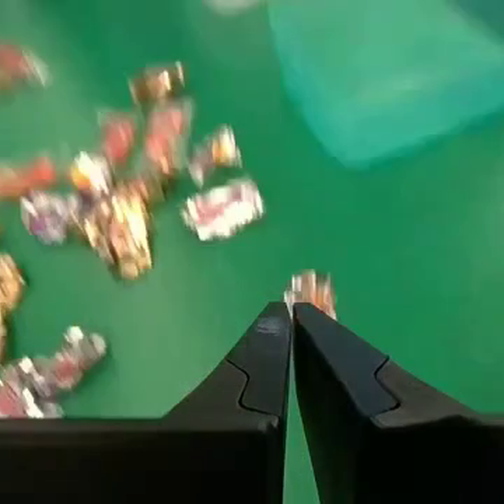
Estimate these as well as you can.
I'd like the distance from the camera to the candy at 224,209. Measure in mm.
Roughly 303 mm.
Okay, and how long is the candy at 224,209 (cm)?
Roughly 5.2 cm.
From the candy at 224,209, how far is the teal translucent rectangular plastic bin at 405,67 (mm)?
Roughly 193 mm.
